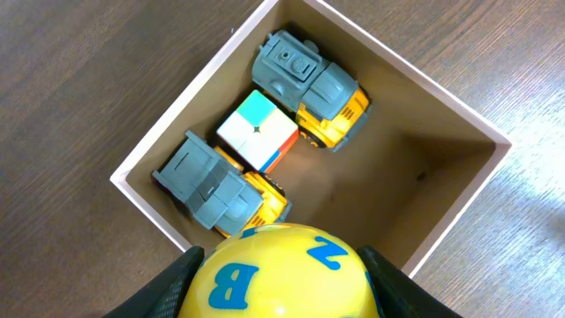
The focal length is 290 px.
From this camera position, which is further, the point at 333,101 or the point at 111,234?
the point at 111,234

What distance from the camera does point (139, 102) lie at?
12.10 inches

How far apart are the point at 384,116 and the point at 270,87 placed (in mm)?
112

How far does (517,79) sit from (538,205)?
0.401ft

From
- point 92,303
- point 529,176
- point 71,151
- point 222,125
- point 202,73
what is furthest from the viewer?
point 71,151

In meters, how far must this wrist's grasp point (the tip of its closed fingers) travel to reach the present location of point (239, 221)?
0.13

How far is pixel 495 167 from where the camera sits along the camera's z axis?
0.18m

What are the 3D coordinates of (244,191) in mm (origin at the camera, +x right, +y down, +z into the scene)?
(-29, 24, 216)

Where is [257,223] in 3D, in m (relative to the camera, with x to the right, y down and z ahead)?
(-0.021, 0.053, 0.236)

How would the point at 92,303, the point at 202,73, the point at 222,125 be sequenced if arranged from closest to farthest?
the point at 202,73, the point at 222,125, the point at 92,303

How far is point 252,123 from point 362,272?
0.18 m

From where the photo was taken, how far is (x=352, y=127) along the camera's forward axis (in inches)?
9.75

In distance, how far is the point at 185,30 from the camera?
1.023 ft

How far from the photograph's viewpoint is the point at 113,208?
297 millimetres

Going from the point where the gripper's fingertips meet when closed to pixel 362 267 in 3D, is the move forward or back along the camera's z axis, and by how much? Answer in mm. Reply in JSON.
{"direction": "back", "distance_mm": 17}

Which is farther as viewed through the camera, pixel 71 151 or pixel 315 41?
pixel 71 151

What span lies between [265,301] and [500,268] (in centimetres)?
29.1

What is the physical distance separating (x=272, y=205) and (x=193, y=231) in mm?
65

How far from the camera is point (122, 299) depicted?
0.28 meters

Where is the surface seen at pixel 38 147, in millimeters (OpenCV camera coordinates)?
(-270, -14, 312)

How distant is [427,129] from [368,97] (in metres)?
0.06

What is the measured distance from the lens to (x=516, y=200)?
266 millimetres

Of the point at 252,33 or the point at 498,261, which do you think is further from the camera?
the point at 498,261

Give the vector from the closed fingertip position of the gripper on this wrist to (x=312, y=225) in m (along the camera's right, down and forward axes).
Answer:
(0.029, 0.030, 0.180)

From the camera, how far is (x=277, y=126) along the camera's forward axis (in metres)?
0.24

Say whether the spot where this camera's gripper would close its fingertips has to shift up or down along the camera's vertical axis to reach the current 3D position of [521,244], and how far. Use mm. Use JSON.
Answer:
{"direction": "down", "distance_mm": 44}

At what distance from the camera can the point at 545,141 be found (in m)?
0.27
